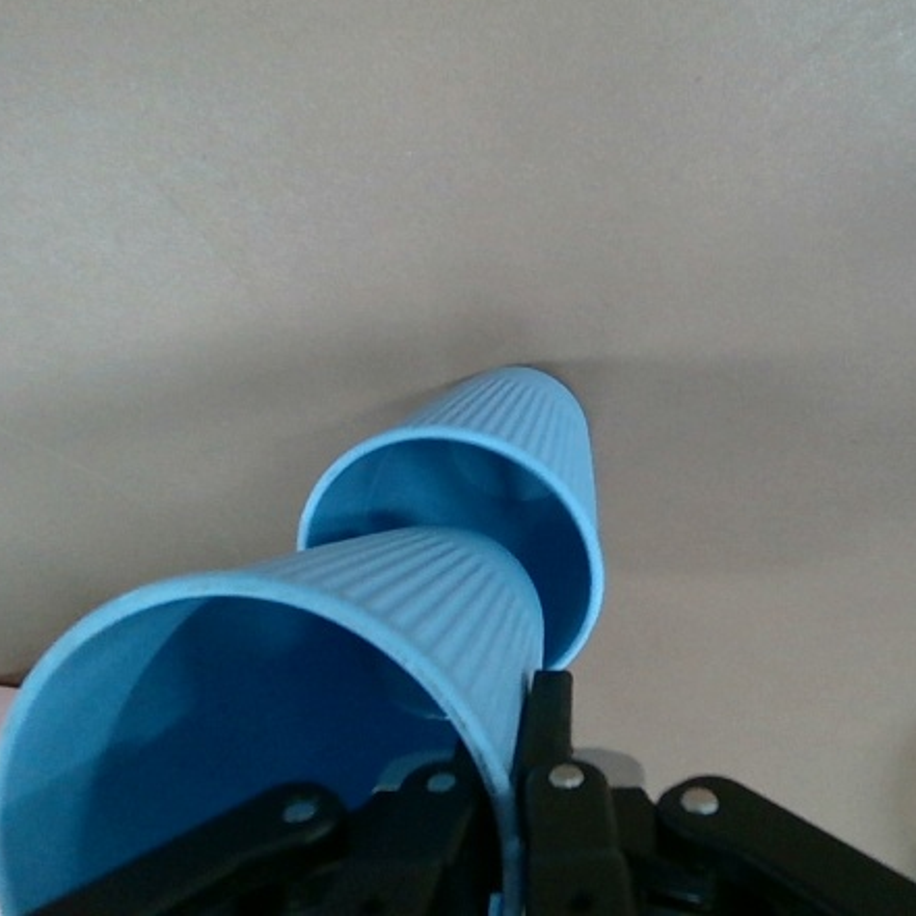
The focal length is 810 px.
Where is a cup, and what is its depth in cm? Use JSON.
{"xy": [426, 468], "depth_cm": 29.3}
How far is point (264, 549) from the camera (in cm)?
33.7
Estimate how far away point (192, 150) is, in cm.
29.0
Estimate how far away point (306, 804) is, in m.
0.11
